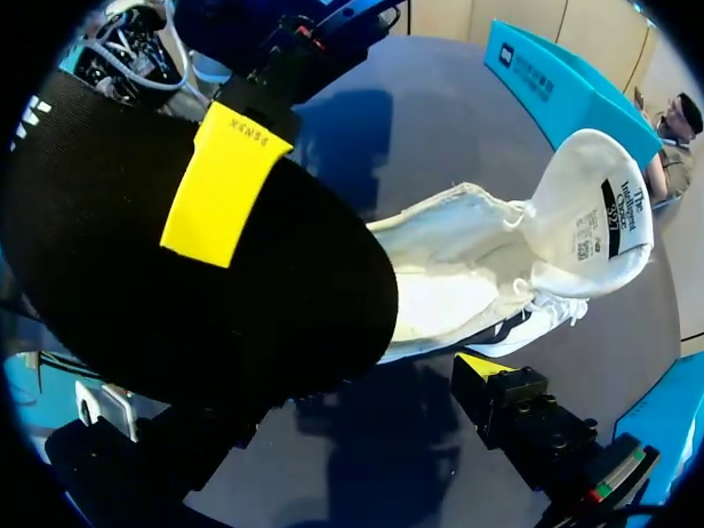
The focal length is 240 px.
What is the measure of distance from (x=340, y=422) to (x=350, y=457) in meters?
0.036

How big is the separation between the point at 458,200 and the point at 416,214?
2.4 centimetres

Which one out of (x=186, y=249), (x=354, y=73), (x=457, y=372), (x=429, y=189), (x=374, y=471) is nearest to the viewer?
(x=186, y=249)

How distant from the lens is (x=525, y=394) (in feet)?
0.183

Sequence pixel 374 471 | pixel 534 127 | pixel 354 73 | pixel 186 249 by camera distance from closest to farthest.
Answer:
pixel 186 249, pixel 374 471, pixel 534 127, pixel 354 73

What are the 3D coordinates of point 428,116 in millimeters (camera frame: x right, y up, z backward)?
(107, 218, -292)

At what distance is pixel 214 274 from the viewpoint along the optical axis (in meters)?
0.058

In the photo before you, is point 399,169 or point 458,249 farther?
point 399,169

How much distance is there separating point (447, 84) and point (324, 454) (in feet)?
1.866

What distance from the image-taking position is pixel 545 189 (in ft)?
0.293

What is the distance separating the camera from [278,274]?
0.071 m

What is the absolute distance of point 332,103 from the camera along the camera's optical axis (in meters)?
0.327

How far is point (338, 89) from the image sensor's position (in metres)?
0.346

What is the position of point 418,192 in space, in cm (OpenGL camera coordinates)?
(7.0, 7.6, -24.1)

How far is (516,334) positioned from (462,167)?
201 millimetres

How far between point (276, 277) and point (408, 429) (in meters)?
0.175

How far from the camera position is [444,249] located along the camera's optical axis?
0.156 m

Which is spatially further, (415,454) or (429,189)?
(429,189)

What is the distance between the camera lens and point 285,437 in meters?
0.169

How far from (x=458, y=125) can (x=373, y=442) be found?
1.296 ft

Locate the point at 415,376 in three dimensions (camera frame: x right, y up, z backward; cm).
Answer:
(5.1, -9.3, -17.8)

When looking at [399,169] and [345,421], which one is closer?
[345,421]

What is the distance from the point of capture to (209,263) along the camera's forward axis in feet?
0.183
